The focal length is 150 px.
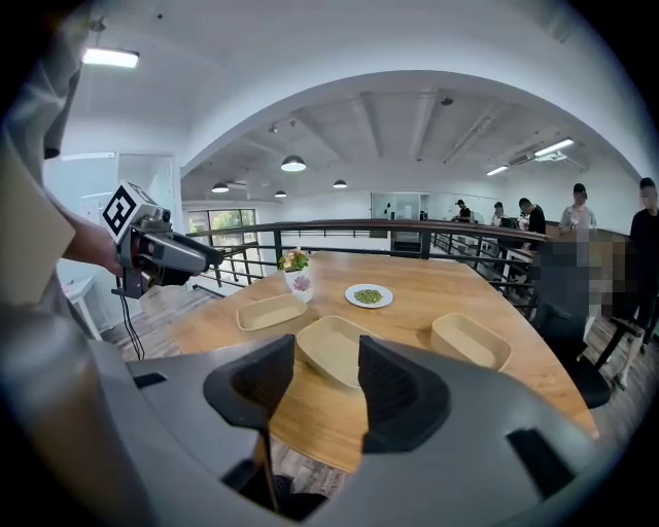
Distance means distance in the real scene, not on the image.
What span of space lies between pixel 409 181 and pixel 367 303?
20.753 ft

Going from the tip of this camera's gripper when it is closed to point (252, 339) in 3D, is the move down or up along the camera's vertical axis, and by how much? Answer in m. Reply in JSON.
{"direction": "down", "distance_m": 0.122}

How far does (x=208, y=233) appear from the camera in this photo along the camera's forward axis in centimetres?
187.0

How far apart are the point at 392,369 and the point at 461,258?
1.253 meters

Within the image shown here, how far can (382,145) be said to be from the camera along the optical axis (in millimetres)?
4341

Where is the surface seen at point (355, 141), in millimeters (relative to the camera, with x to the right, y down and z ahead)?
(787, -3699, 4131)

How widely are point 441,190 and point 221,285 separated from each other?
7089 millimetres

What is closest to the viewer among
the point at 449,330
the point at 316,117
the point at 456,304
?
the point at 449,330

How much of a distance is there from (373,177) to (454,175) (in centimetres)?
305.0

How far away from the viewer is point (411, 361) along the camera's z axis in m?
0.060

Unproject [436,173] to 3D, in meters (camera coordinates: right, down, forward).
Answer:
(3.826, -3.152, 4.582)

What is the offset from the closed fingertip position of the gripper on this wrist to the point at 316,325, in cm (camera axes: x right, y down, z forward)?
(-2.3, 8.9, 21.5)

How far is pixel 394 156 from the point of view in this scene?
4.808m

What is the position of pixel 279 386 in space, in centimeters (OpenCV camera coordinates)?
(-2.9, 7.1, 7.1)

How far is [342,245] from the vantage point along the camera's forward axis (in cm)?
610.9

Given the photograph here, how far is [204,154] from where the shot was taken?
170.6cm

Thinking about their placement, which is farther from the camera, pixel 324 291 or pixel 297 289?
pixel 324 291

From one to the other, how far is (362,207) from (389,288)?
630.0cm

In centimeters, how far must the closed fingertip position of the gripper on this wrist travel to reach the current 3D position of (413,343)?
30.1

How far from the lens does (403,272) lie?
0.710 meters

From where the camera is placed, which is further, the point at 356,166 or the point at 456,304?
the point at 356,166

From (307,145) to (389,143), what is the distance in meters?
2.628

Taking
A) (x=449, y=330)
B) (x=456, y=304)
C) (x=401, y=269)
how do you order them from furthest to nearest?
(x=401, y=269) > (x=456, y=304) > (x=449, y=330)

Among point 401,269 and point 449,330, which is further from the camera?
point 401,269

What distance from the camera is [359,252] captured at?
47.19 inches

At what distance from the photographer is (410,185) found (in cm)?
524.0

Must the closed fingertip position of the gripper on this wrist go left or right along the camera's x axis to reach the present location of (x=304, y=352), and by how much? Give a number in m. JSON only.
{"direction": "left", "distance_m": 0.039}
